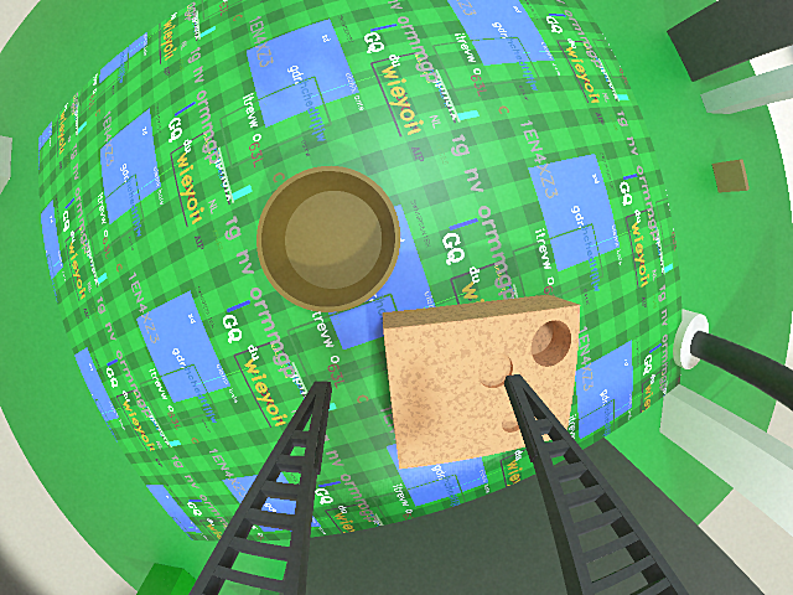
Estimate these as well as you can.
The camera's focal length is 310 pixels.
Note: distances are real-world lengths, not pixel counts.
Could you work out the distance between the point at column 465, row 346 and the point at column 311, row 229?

About 0.174m

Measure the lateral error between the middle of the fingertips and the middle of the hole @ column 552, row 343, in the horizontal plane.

About 0.144m

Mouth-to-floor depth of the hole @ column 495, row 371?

About 0.005m

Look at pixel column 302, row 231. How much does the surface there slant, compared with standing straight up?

About 90 deg

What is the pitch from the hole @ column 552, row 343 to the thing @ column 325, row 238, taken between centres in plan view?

About 0.216m

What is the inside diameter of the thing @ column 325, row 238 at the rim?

About 0.115m

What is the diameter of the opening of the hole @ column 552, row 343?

About 0.044m

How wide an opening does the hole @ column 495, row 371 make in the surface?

About 0.033m

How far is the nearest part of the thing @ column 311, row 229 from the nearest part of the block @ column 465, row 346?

About 0.023m

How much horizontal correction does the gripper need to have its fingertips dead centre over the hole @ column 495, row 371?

About 0.104m

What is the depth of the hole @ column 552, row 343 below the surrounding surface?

About 0.034m

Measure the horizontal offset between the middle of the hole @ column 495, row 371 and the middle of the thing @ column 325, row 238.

About 0.181m

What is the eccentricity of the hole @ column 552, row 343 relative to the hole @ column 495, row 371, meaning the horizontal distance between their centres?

About 0.058m

